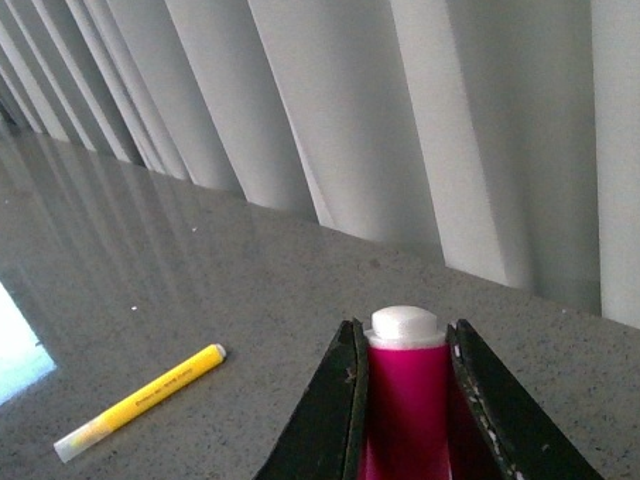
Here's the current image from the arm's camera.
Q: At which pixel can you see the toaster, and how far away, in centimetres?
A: This image doesn't seem to have a toaster in it.
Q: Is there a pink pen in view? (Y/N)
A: Y
